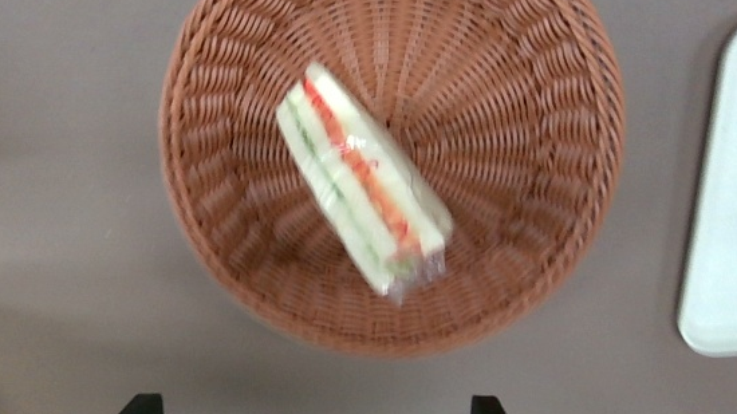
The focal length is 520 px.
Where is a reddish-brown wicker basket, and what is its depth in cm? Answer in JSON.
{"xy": [211, 109], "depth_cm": 34.3}
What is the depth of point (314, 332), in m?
0.378
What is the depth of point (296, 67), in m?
0.348
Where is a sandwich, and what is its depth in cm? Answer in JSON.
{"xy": [363, 194], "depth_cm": 29.1}
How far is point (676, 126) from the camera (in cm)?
37.0
